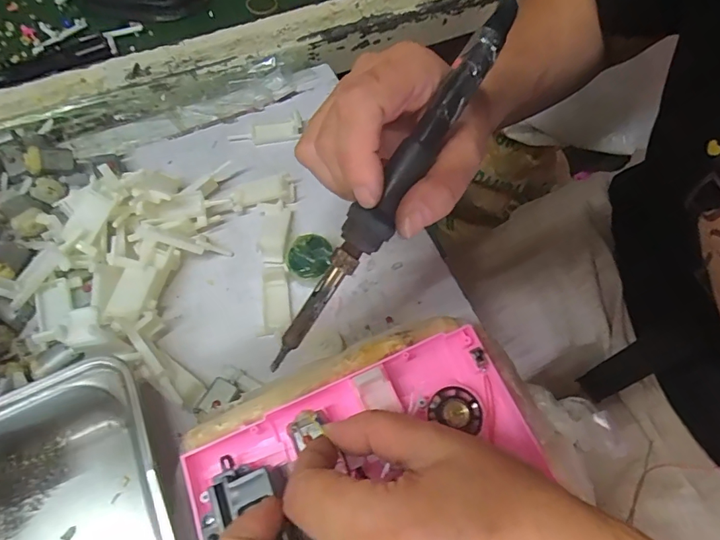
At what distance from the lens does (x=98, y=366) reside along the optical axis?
24.2cm

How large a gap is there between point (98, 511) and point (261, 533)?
13.1cm

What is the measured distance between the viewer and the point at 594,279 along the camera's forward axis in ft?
1.23

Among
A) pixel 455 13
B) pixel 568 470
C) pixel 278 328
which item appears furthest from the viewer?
pixel 455 13

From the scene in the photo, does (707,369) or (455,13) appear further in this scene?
(455,13)

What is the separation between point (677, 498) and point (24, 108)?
0.56 meters

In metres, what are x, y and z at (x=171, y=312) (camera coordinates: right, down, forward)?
(-0.123, 0.027, 0.299)

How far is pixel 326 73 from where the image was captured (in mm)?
387

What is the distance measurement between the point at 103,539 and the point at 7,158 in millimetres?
265

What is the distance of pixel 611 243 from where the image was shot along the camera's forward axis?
0.39 m

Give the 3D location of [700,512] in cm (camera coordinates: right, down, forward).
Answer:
(23.6, 16.8, 31.6)

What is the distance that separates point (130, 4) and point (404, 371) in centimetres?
41.1

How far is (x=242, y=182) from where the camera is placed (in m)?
0.34

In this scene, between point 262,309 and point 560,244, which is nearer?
point 262,309

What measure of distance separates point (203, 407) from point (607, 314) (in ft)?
1.04

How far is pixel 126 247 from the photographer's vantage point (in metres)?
0.30

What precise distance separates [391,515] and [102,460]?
18.8 centimetres

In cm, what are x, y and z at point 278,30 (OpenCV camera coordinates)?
(-7.2, -21.2, 39.1)

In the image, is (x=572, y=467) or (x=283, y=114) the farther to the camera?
(x=283, y=114)

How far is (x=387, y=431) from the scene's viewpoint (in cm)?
19.7

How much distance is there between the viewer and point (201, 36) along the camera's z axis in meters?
0.38

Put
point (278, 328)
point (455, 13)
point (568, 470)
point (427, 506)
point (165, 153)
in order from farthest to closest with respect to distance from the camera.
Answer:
point (455, 13)
point (165, 153)
point (278, 328)
point (568, 470)
point (427, 506)

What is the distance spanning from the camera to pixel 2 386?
261 mm
